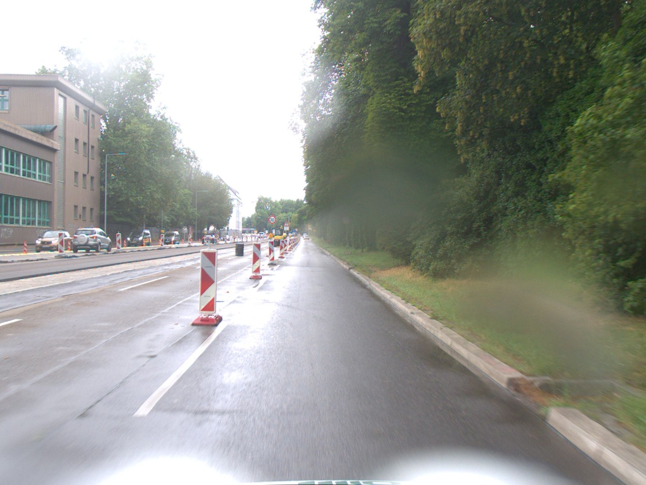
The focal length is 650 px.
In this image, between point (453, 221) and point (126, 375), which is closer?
point (126, 375)

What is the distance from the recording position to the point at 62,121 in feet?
231

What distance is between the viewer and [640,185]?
9.82 metres

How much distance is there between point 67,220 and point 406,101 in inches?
2194

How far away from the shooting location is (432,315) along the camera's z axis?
11517 millimetres

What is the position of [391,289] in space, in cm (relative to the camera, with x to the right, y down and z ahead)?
(180, 119, 1731)

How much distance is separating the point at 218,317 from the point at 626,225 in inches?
271

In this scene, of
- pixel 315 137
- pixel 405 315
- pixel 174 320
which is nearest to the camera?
pixel 174 320

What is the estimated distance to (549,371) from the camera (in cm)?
641

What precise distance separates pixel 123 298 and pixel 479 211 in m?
10.8

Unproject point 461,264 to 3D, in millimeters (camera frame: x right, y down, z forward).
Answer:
(4195, 643, 19835)

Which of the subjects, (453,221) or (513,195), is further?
(453,221)

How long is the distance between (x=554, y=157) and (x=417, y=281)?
16.3 feet

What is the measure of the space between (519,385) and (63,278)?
17.0 m

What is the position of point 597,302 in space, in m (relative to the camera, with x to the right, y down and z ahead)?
(4.93, 1.02, 11.78)

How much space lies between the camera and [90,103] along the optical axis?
253 ft

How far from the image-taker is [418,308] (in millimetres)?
12721

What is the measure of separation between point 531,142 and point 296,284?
7.97 meters

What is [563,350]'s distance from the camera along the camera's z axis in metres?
7.24

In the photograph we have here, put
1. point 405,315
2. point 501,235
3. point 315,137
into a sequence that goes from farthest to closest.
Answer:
point 315,137 → point 501,235 → point 405,315

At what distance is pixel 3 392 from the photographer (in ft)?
19.2

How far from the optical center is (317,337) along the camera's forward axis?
30.9ft

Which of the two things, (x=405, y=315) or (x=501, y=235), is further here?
(x=501, y=235)
